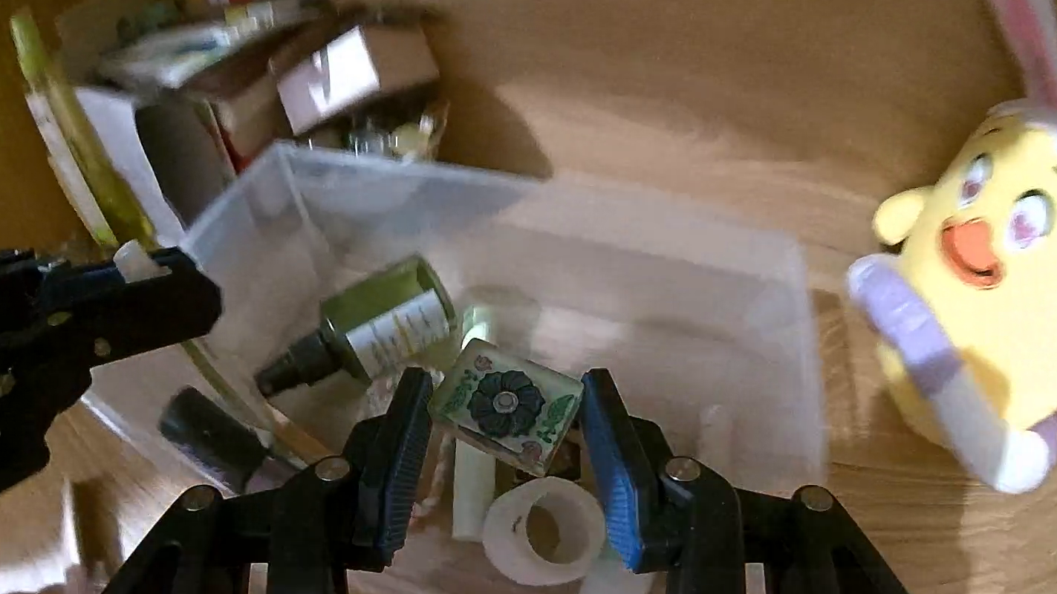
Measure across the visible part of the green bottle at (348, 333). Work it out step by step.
Actual span ≈ 4.1 cm
Edge pixels: (330, 296), (371, 382)
Span in the image = sqrt((371 - 330)^2 + (382 - 296)^2) = 95 px
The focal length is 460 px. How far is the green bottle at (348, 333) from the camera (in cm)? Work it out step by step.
Distance = focal length * actual span / span in the image = 460 * 4.1 / 95 = 19.9 cm
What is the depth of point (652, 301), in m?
0.211
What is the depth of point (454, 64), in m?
0.274
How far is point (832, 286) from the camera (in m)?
0.237
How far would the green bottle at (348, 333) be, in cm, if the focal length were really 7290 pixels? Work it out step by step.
Distance = focal length * actual span / span in the image = 7290 * 4.1 / 95 = 314.6 cm
